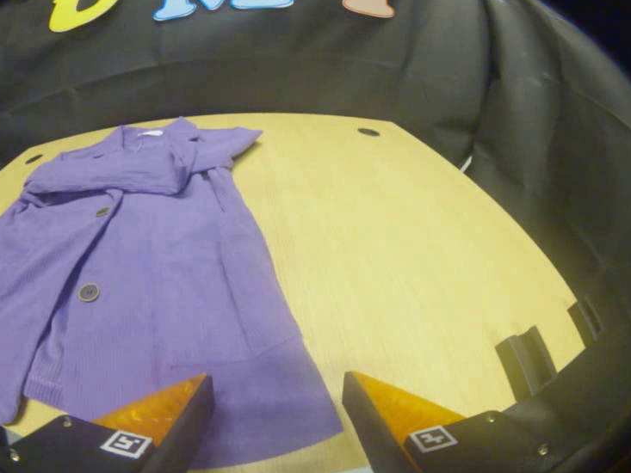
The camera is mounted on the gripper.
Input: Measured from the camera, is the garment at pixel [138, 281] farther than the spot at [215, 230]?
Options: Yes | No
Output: No
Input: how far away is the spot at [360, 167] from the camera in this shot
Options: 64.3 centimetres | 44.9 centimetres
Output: 44.9 centimetres
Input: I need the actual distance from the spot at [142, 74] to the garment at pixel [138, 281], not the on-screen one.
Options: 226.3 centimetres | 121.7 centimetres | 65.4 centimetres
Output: 65.4 centimetres
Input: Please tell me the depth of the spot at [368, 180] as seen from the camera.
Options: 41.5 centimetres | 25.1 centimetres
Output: 41.5 centimetres
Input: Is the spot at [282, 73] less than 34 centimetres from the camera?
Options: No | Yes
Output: No
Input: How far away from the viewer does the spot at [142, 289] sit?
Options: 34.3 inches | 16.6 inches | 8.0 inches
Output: 8.0 inches
